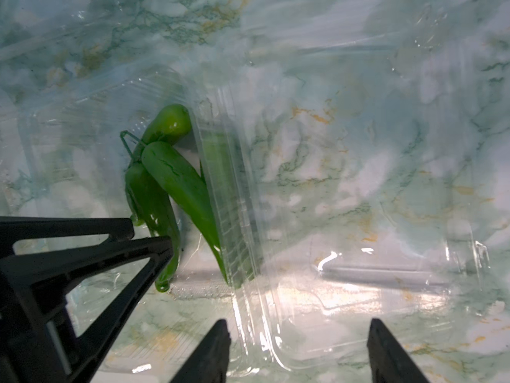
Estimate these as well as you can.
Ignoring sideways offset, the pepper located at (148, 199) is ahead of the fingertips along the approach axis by 9.2cm.
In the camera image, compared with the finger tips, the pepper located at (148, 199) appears higher.
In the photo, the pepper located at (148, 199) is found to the left of the gripper.
